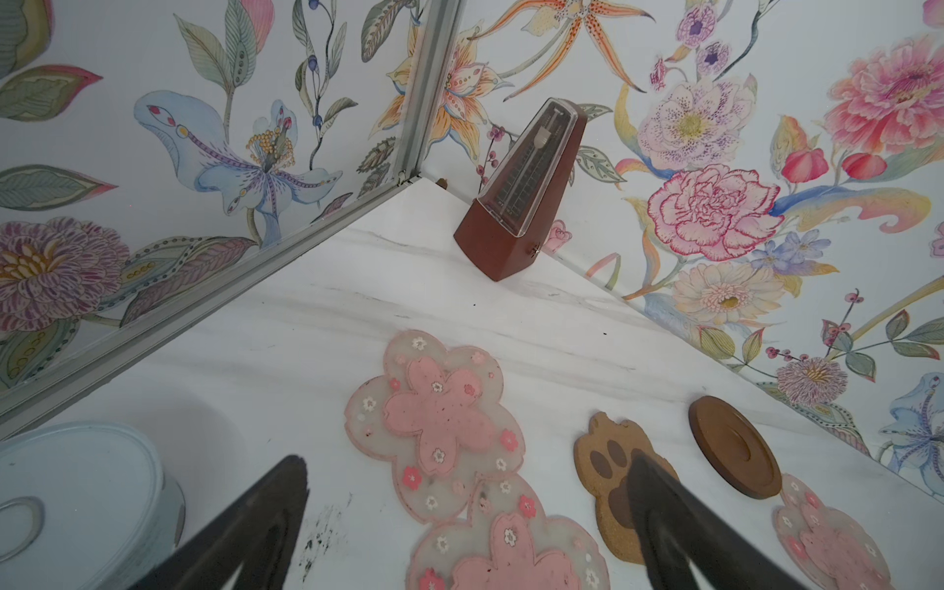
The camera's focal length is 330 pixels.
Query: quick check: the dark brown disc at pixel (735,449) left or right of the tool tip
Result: right
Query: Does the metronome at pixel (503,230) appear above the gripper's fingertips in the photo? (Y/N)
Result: Y
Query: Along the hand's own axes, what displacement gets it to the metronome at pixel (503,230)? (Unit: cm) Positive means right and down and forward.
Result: [5, 4, 33]
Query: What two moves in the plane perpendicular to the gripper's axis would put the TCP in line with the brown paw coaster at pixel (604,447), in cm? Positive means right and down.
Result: [14, 19]
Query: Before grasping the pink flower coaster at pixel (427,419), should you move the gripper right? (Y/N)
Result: N
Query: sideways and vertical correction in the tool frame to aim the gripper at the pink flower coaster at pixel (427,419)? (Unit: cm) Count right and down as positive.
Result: [-3, 13]
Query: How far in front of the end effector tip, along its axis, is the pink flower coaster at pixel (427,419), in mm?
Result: 145
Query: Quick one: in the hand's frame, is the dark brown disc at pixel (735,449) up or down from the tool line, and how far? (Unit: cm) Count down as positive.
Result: 24
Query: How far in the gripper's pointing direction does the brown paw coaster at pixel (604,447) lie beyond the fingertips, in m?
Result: 0.16
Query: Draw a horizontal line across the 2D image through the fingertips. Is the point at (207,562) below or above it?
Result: below
